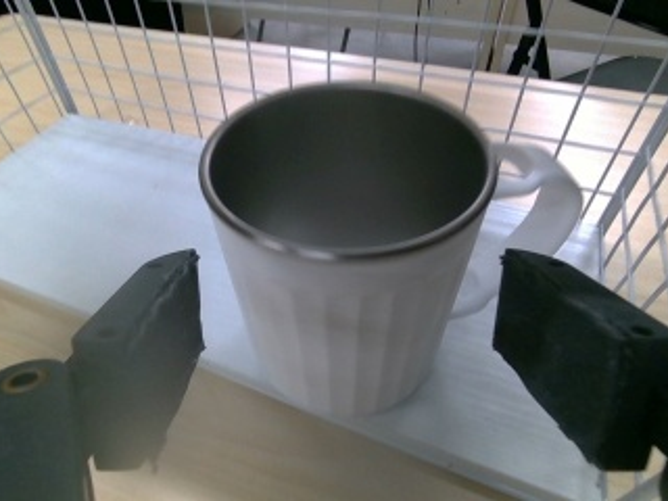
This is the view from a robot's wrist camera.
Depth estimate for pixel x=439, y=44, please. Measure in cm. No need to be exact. 180
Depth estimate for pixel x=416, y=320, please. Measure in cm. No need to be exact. 13
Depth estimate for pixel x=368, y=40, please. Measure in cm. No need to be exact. 197
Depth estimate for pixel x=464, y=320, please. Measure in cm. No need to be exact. 22
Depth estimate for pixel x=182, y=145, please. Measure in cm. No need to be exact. 32
